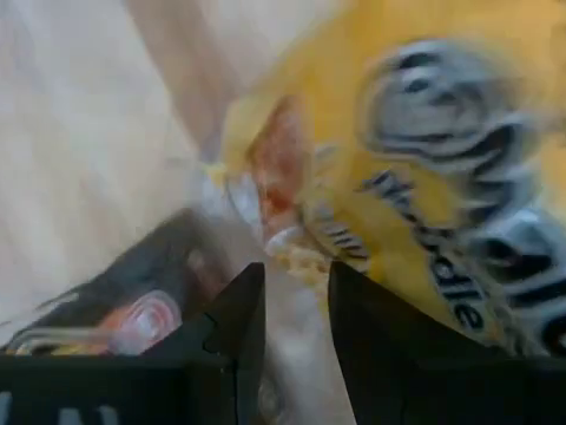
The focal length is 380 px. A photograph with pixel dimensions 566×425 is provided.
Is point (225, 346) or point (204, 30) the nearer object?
point (225, 346)

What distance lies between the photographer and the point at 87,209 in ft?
0.525

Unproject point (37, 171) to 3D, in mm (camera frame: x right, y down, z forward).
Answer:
(-107, -18, 159)

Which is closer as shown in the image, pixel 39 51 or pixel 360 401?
pixel 360 401

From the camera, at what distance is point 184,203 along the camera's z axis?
156mm

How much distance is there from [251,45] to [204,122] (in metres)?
0.035

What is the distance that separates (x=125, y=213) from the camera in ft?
0.522

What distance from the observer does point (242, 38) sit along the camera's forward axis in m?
0.147

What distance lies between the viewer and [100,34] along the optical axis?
5.90 inches

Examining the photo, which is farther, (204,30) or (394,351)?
(204,30)

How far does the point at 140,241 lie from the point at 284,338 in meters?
0.073

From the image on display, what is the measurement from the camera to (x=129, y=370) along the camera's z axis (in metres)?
0.034

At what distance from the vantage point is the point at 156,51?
0.491ft

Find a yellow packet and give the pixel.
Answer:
(447, 177)

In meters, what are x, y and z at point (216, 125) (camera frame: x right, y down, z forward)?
(-0.027, -0.035, 0.151)

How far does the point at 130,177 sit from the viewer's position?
6.18 inches

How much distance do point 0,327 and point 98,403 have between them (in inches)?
7.15

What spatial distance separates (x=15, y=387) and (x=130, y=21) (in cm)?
15.2
